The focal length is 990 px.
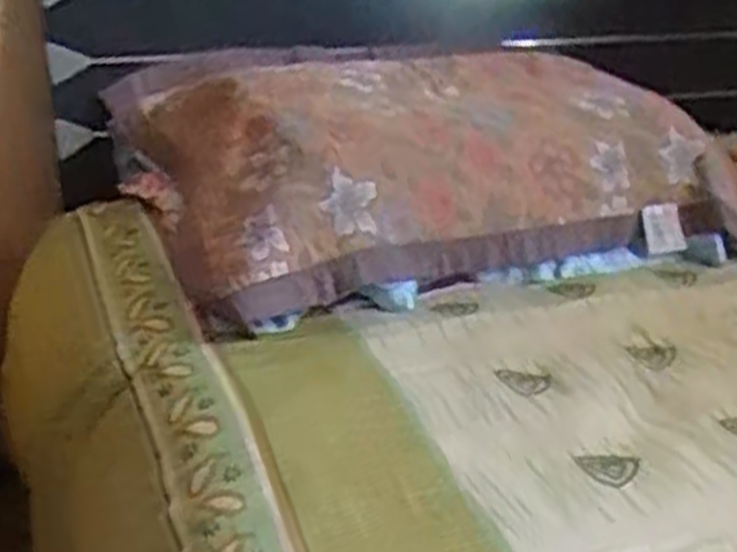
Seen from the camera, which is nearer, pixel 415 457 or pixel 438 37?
pixel 415 457

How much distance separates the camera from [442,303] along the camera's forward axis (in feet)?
3.35

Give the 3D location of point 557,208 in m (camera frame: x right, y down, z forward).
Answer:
(0.198, -0.072, 1.042)

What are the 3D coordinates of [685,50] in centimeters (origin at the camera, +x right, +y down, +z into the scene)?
(42.1, -30.0, 132.1)

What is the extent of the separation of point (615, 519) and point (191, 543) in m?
0.31

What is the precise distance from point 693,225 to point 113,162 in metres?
0.70

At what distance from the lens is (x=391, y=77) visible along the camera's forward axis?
3.711ft

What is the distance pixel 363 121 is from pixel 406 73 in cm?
15.9

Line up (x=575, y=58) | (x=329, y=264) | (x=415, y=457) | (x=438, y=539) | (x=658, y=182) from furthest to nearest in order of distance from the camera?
(x=575, y=58), (x=658, y=182), (x=329, y=264), (x=415, y=457), (x=438, y=539)

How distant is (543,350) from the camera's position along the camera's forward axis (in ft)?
3.20

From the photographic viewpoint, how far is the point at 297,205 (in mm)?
941

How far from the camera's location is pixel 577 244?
3.528 feet

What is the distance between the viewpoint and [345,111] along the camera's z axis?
1.01 metres

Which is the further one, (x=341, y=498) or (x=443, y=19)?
(x=443, y=19)

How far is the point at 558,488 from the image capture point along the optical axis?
2.513 ft

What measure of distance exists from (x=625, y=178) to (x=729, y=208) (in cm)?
15.4

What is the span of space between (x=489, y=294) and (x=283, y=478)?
1.285 feet

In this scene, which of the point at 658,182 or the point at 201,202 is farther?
the point at 658,182

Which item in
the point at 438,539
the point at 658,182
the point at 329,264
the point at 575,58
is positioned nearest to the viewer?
the point at 438,539

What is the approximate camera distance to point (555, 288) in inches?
42.70

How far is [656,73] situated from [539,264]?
0.42 metres

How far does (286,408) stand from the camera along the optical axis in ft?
2.64

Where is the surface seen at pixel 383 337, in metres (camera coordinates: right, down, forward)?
(0.014, 0.058, 0.940)
